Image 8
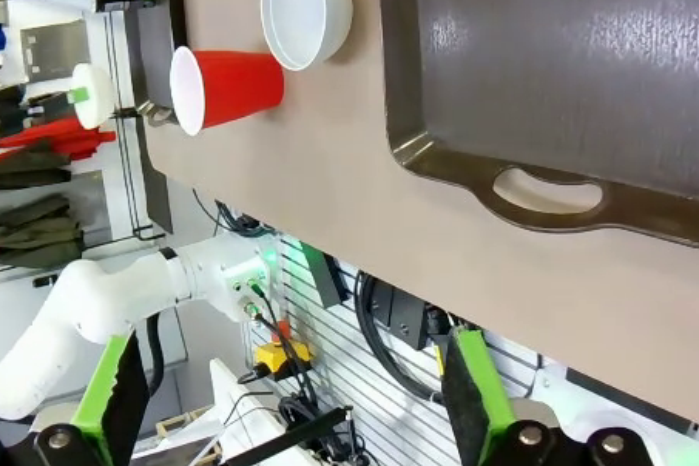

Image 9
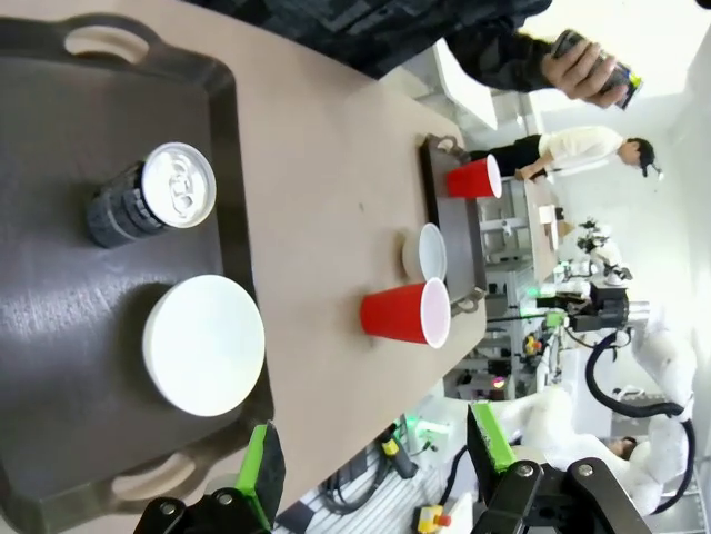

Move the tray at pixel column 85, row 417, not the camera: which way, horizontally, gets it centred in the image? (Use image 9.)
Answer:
Right.
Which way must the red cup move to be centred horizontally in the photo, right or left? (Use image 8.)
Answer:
Right.
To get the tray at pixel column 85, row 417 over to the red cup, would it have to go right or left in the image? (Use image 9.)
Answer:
Right.
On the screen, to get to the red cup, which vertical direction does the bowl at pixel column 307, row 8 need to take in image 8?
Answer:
Down.
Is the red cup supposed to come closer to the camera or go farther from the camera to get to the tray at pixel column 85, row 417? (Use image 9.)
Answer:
Closer.
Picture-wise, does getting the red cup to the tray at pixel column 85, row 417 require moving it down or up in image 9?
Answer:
Down.
